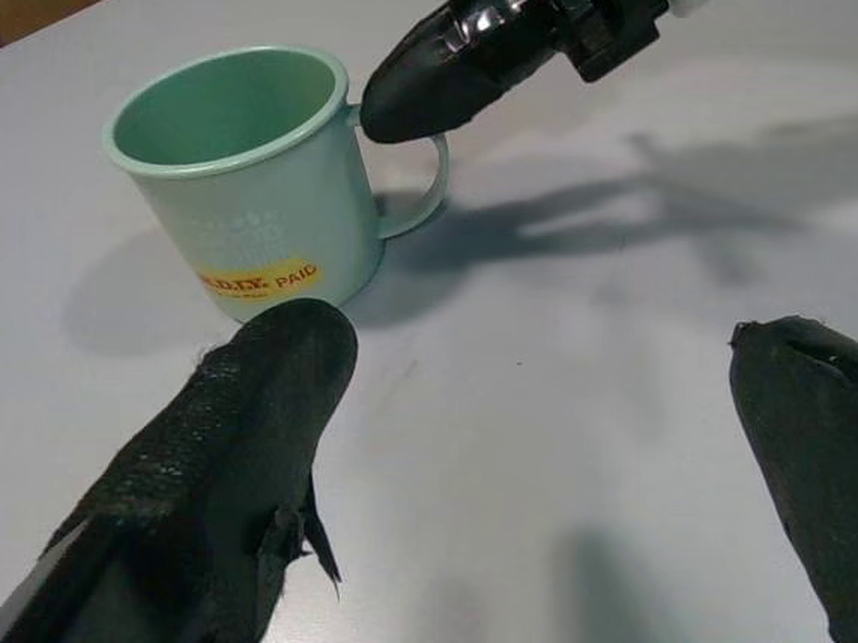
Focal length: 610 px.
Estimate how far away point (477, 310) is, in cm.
24.6
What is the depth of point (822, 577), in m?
0.08
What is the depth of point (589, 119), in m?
0.32
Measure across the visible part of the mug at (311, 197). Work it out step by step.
Actual size ≈ 10.8 cm
Endpoints: (211, 57), (369, 278)
Apparent size = √((369 − 211)² + (278 − 57)²) = 272 px
